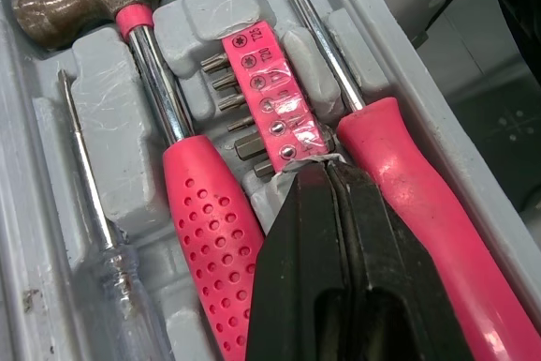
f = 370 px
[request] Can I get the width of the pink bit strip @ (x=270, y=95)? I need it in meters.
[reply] 0.016
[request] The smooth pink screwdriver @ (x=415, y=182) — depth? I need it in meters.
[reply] 0.094
